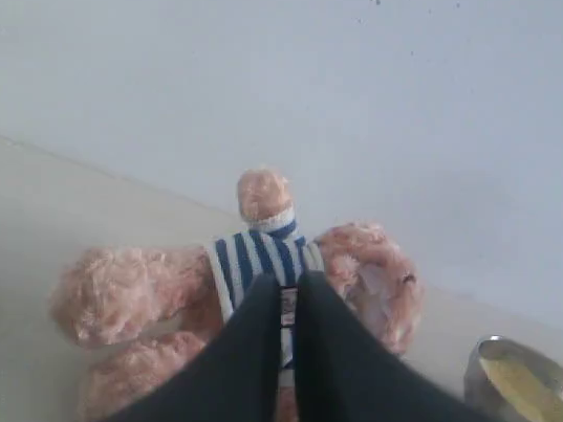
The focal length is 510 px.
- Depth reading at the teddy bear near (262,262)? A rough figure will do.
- ~16in
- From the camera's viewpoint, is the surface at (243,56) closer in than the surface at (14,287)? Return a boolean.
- false
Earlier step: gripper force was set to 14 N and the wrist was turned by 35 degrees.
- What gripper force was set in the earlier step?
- 14 N
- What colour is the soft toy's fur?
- Pale pink
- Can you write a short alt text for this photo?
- A fluffy soft toy in a striped top lies on a plain surface near a round metal container.
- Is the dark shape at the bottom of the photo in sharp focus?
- No, it looks blurry.
